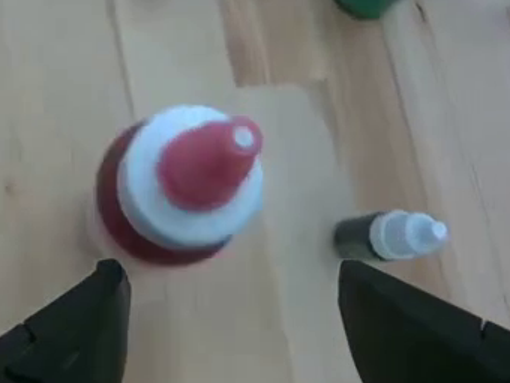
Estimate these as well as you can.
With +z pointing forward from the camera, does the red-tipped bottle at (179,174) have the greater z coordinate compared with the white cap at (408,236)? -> No.
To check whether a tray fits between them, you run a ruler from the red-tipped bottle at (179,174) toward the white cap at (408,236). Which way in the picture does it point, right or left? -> Right.
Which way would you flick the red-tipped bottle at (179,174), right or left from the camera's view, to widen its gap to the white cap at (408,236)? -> Left.
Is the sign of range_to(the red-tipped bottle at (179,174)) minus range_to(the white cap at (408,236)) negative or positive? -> Negative.
